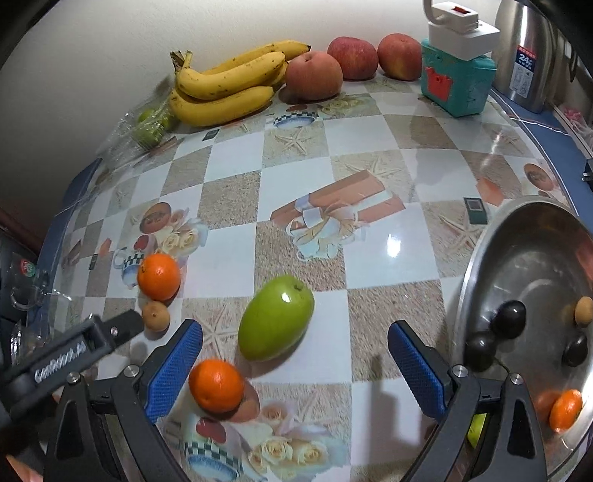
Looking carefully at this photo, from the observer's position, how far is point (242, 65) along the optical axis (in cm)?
23.4

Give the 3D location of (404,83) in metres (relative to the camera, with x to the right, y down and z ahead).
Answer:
(0.154, -0.230, 0.254)

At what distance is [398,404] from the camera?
0.353ft

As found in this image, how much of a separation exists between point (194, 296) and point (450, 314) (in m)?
0.193

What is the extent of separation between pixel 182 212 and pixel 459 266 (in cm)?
25.4

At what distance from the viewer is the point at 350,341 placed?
0.441 ft

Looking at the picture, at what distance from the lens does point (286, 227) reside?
0.596 feet

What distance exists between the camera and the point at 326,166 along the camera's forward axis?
20.1 centimetres

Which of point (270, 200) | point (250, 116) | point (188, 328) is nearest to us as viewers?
point (188, 328)

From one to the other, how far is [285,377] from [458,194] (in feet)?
0.638

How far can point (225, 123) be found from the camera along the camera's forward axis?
0.283 meters

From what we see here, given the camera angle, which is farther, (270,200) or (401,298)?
(270,200)

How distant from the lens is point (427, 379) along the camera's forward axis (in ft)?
0.211

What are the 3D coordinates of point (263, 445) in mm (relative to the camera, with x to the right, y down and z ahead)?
(-22, 137, 111)

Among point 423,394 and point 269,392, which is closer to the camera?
point 423,394

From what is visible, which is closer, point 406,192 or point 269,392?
point 269,392

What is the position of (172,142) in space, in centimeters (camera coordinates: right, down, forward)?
(-19.2, -15.7, 30.4)

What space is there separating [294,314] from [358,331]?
47 millimetres

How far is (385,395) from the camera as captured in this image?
0.371 feet

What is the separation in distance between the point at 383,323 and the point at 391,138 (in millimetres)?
171

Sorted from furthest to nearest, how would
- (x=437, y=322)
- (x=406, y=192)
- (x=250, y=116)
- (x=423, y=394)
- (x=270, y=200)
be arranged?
1. (x=250, y=116)
2. (x=270, y=200)
3. (x=406, y=192)
4. (x=437, y=322)
5. (x=423, y=394)

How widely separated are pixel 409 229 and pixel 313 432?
0.155 metres

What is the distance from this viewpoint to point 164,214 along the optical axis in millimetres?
228
